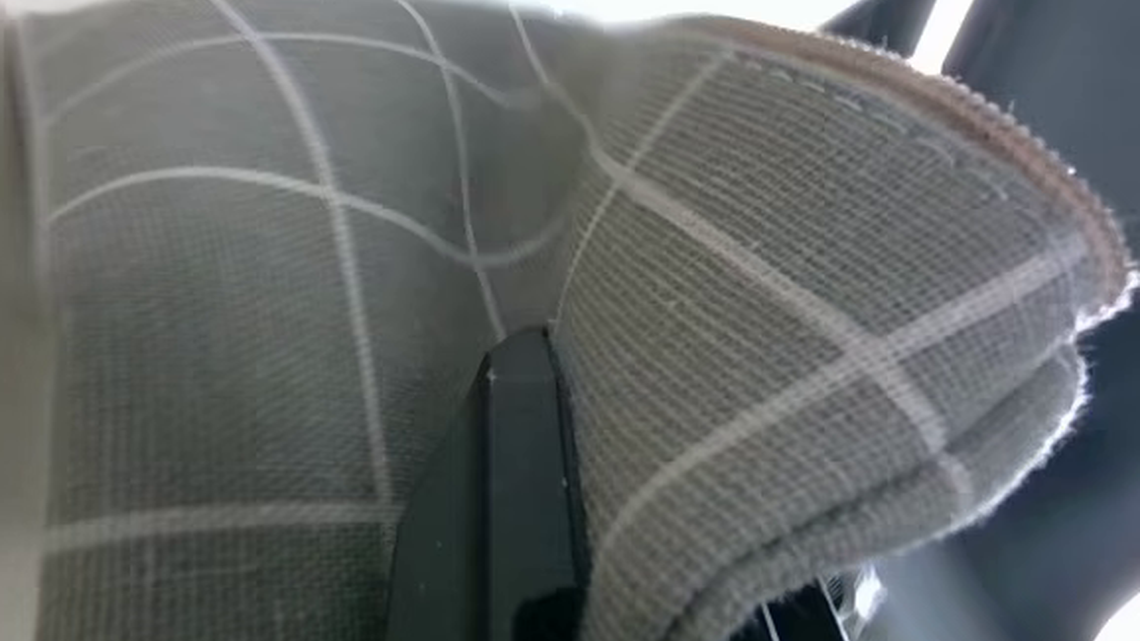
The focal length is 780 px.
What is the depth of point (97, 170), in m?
0.10
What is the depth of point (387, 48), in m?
0.13
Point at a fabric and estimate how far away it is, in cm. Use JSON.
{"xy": [813, 275], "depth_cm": 6.7}
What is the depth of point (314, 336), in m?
0.09
